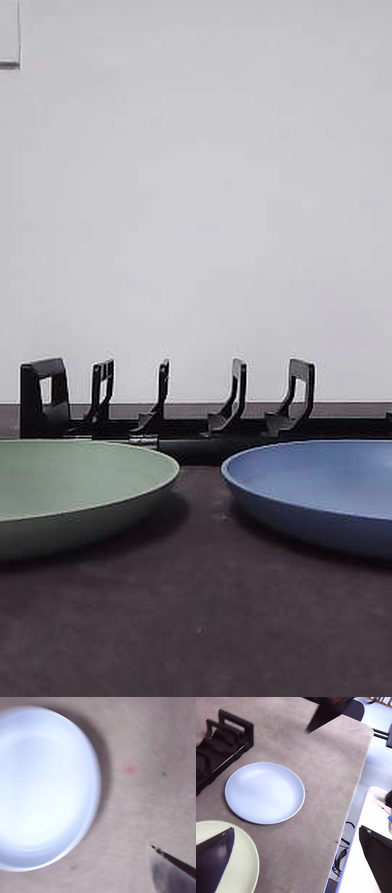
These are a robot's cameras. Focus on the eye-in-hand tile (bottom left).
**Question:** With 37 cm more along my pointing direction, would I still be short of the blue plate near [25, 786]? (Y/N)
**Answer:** N

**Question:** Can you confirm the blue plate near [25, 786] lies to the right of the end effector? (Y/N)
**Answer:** N

